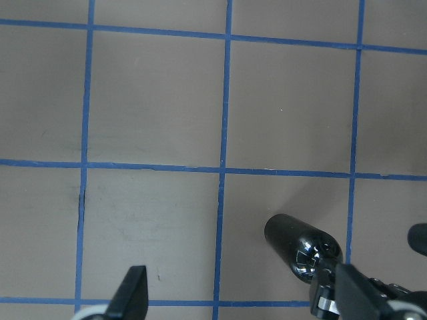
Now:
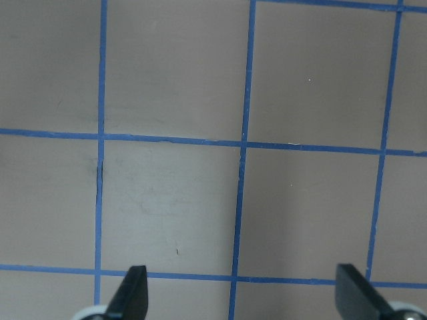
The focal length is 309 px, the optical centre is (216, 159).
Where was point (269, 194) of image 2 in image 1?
[248, 218]
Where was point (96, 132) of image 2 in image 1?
[79, 161]
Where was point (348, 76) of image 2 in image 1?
[317, 106]
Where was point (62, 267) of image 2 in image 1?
[41, 298]
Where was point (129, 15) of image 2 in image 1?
[113, 52]
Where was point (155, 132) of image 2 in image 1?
[137, 160]
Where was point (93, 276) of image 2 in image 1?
[72, 306]
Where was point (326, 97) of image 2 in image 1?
[298, 126]
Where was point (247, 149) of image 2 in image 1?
[226, 174]
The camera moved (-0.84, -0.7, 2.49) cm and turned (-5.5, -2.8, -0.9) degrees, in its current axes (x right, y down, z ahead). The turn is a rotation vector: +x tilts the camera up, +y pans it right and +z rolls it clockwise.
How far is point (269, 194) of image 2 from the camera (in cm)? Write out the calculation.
Match in image 1: (248, 218)
Lens distortion: small
Corrected for the turn = (248, 218) rotated by (5.5, 2.8, 0.9) degrees = (262, 189)
Shift in x = 262 - 269 = -7 px, too small to triangulate
Depth by eye ≈ 53.4 cm
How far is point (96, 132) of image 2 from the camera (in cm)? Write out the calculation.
Match in image 1: (79, 161)
Lens distortion: small
Corrected for the turn = (79, 161) rotated by (5.5, 2.8, 0.9) degrees = (96, 130)
Shift in y = 130 - 132 = -2 px, too small to triangulate
Depth by eye ≈ 51.7 cm
